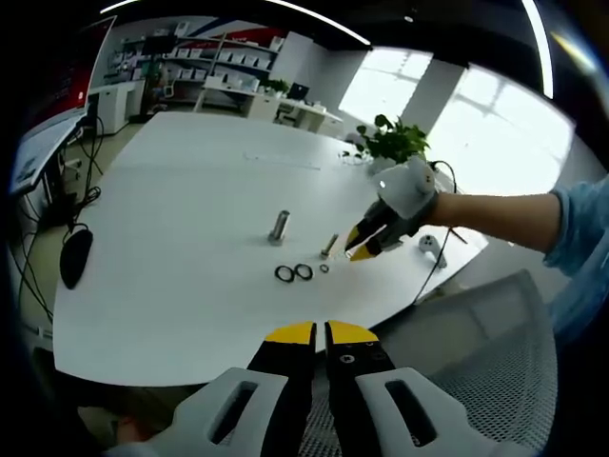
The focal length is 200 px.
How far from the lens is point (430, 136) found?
2282 mm

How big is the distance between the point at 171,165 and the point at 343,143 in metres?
1.243

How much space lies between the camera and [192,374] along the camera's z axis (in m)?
0.158

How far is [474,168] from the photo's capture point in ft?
6.098

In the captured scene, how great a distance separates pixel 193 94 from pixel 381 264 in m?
5.861

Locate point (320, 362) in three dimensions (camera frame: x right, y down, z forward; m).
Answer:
(0.004, 0.178, 0.235)

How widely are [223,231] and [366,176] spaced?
78.4 centimetres

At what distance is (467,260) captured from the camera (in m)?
0.758

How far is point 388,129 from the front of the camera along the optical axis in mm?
914

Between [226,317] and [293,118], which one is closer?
[226,317]

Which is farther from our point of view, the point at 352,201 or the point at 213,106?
the point at 213,106

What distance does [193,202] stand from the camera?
14.33 inches

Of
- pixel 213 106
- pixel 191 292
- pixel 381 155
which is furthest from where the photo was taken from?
pixel 213 106

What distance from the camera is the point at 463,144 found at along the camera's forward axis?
1906 millimetres

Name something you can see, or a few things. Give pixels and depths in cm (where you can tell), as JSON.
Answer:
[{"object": "mesh chair", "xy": [505, 353]}, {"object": "short stud", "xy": [329, 247], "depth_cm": 40.4}, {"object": "computer mouse", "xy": [76, 255]}, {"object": "potted plant", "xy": [395, 142], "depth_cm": 90.4}]

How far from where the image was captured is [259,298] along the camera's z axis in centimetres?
28.0

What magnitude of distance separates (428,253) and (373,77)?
4243 mm

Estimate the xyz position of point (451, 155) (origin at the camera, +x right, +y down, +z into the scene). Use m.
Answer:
(1.774, -1.009, 2.091)
